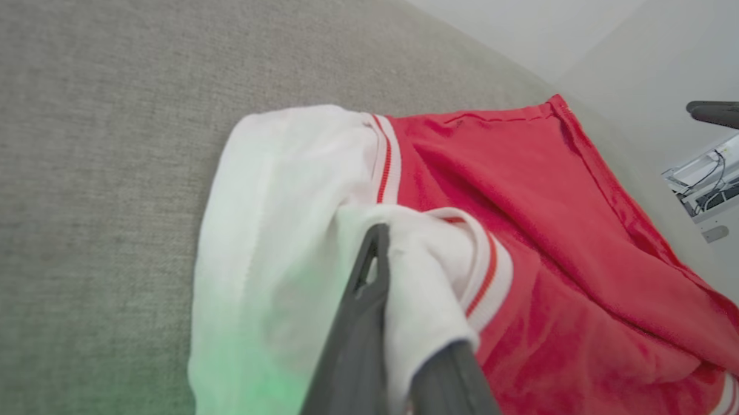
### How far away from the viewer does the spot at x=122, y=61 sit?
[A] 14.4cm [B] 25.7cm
[A]

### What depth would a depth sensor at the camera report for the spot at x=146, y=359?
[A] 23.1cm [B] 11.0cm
[B]

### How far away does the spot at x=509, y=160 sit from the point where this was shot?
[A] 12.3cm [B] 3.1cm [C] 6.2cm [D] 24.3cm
[D]

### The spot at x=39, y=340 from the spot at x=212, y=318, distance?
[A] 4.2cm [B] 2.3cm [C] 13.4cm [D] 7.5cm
[A]

